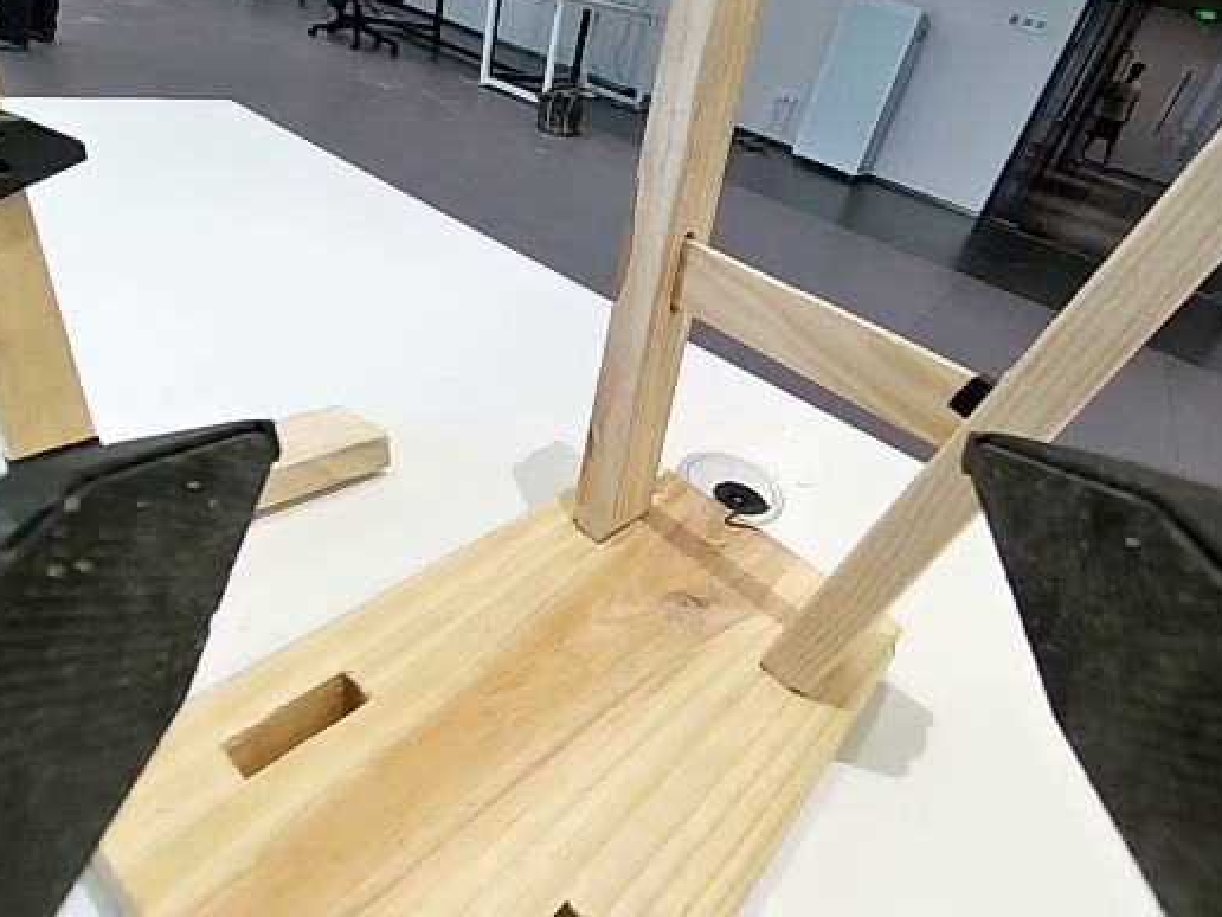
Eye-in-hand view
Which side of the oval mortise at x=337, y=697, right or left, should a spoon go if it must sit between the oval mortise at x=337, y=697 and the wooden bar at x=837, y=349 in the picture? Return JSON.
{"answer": "right"}

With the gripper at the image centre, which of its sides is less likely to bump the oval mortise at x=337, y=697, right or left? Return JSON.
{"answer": "right"}

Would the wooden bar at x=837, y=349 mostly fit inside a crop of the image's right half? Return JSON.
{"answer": "yes"}

